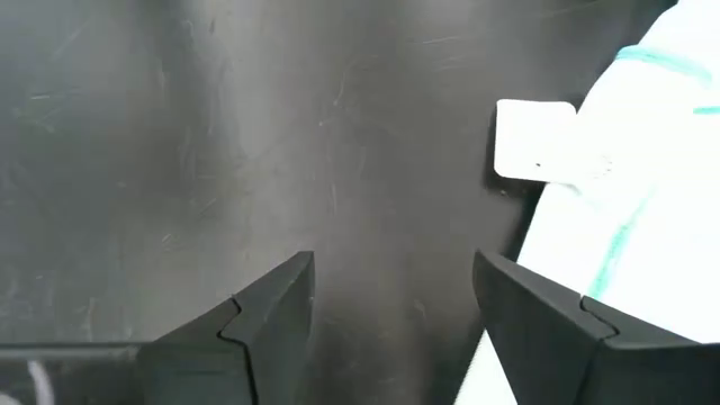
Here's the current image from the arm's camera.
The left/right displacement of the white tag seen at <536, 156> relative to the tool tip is 6.8 cm to the right.
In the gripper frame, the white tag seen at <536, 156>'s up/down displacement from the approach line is 2.0 cm up.
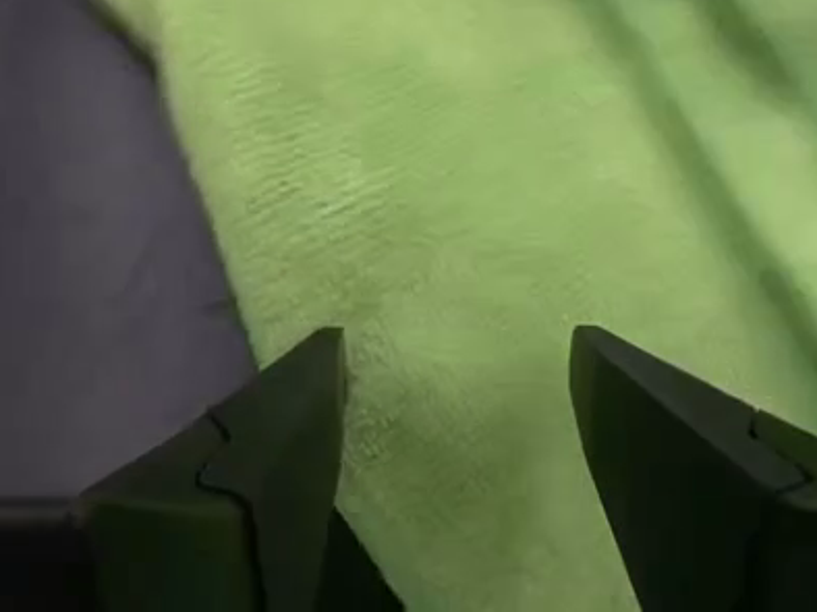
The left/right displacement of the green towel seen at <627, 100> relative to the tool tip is 3.8 cm to the right.
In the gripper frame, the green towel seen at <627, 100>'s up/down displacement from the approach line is 3.6 cm up.
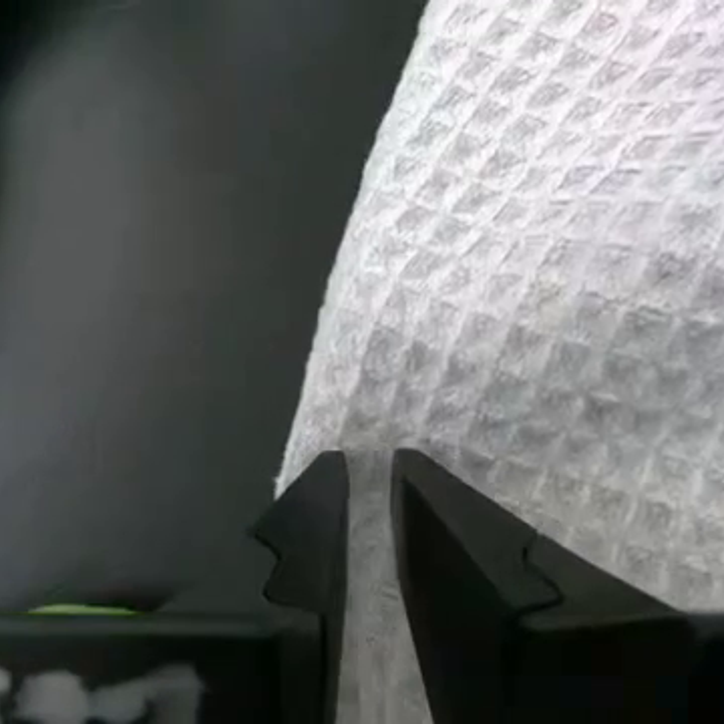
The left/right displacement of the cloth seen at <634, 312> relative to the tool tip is 3.7 cm to the right.
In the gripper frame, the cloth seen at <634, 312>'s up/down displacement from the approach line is 3.0 cm up.
